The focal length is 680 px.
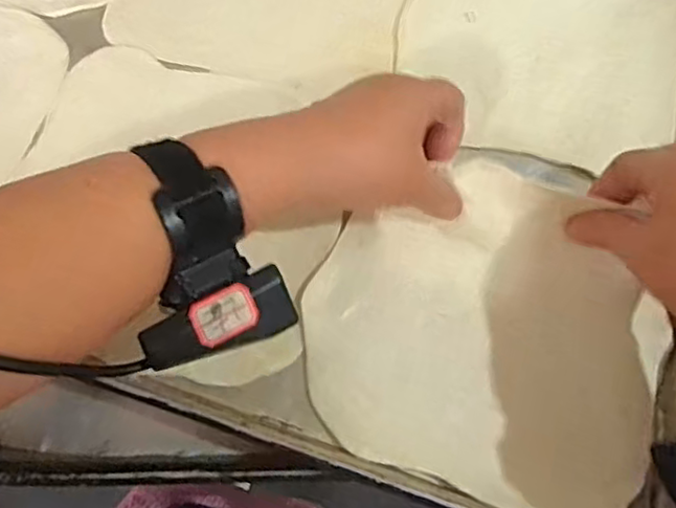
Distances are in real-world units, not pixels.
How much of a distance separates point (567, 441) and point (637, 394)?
4.7 cm

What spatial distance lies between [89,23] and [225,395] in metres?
0.261

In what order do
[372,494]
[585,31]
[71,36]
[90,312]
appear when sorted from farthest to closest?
[372,494] > [585,31] > [71,36] > [90,312]

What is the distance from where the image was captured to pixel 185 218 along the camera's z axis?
28.7 centimetres

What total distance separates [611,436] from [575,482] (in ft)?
0.104

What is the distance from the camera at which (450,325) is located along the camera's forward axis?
0.407 meters

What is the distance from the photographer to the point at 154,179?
0.923ft

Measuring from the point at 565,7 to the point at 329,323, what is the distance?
27.6 cm

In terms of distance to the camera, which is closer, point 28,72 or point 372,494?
point 28,72

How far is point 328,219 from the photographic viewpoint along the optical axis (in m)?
0.412

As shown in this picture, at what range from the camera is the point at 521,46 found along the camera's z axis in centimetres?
46.7

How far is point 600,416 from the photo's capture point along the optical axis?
403 mm

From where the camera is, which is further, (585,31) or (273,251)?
(585,31)

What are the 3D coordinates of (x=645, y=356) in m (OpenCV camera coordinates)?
(0.164, 0.052, 0.414)

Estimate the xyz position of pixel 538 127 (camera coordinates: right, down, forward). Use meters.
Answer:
(0.126, -0.083, 0.450)

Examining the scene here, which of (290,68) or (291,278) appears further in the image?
(290,68)

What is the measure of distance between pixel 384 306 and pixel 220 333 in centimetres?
12.7

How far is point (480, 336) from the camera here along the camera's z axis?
15.97 inches

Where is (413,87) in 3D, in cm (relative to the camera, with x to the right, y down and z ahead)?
(3.8, -8.6, 34.9)

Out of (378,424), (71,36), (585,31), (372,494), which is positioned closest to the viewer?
(378,424)

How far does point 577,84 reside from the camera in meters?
0.460

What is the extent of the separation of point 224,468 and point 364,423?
0.254 ft

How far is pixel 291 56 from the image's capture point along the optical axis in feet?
1.462
